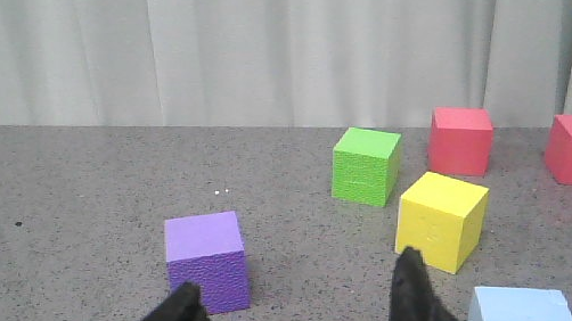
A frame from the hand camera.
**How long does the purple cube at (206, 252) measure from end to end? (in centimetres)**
8.2 cm

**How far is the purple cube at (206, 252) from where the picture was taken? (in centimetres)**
43.4 cm

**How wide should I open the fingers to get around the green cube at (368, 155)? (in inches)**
2.9 in

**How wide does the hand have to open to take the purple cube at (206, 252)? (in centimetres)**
5.9 cm

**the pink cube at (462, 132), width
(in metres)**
0.067 m

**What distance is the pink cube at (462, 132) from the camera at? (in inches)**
24.8 in

